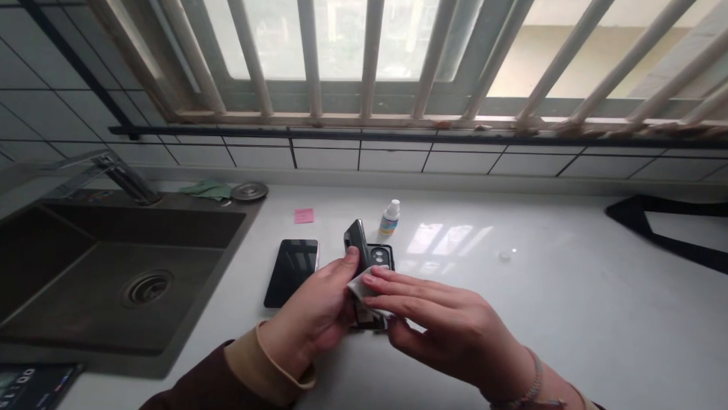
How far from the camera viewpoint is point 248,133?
1.539ft

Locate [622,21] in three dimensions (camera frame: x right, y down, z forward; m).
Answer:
(1.098, -1.054, 1.050)

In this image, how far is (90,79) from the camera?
0.355 metres

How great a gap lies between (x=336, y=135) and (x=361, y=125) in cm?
5.9

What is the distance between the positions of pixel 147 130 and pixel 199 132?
0.375 feet

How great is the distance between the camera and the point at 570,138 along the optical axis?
500mm

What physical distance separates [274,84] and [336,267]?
17.28 inches

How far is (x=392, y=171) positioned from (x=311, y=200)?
211 mm

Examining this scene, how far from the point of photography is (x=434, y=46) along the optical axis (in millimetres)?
355

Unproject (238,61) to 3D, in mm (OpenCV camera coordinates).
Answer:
(-2574, -3928, 4288)

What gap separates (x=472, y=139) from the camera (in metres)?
0.500

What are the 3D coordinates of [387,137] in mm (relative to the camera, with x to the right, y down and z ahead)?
(47, -193, 496)

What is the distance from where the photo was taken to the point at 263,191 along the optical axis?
1.853ft

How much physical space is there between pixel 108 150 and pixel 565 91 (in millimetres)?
1807

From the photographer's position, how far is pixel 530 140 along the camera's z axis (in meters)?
0.502

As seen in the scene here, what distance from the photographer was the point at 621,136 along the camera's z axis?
49.5cm

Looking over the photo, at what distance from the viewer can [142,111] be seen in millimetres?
413
